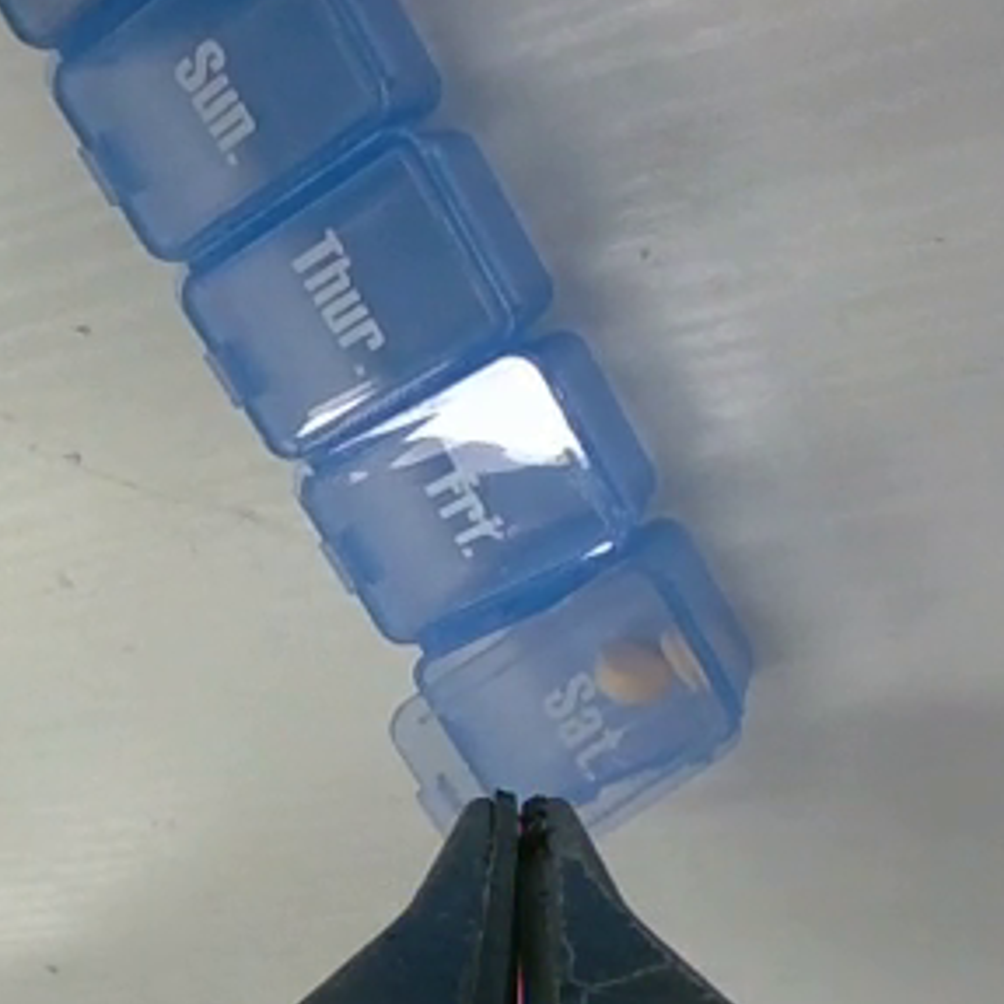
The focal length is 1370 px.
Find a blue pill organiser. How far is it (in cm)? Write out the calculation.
Pixel: (456, 515)
Edge pixels: (430, 398), (541, 604)
Span in the image = √((541 - 430)² + (604 - 398)²) = 234 px
Actual span ≈ 3.0 cm
Distance = focal length × actual span / span in the image = 1370 × 3.0 / 234 = 17.6 cm
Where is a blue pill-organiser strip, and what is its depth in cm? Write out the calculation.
Pixel: (246, 78)
Edge pixels: (209, 353), (503, 192)
Span in the image = √((503 - 209)² + (353 - 192)²) = 335 px
Actual span ≈ 4.3 cm
Distance = focal length × actual span / span in the image = 1370 × 4.3 / 335 = 17.6 cm
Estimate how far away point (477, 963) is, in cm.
9.7
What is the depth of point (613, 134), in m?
0.171
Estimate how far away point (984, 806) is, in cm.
19.5
